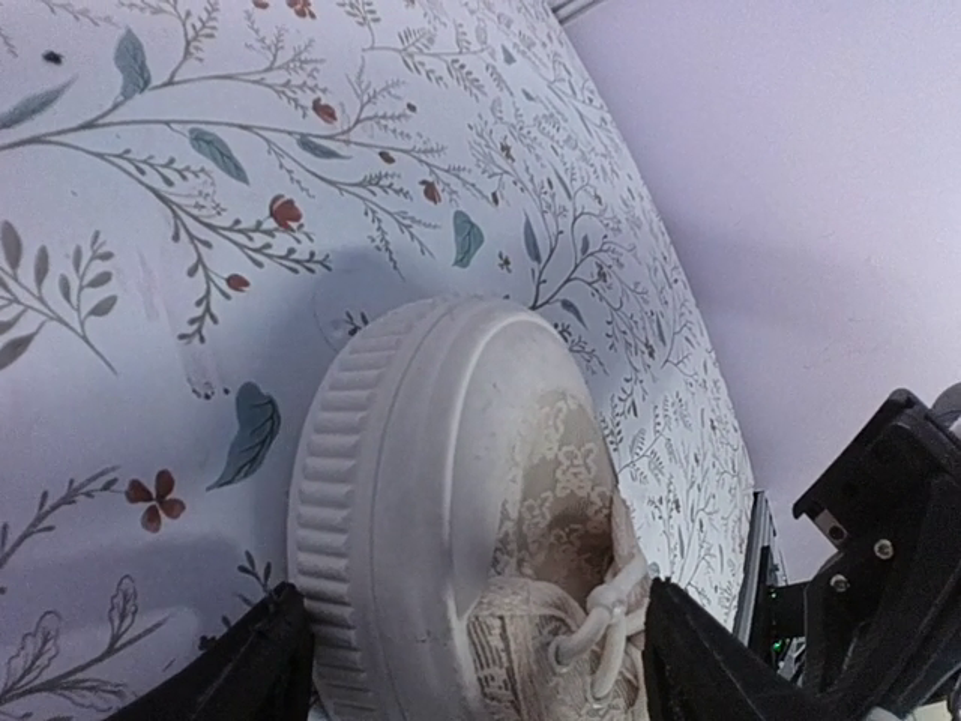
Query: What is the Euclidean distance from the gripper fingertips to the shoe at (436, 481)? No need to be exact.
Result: Approximately 30 millimetres.
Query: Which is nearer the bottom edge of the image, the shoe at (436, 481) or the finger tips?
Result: The finger tips.
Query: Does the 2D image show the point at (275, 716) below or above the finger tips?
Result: Below.
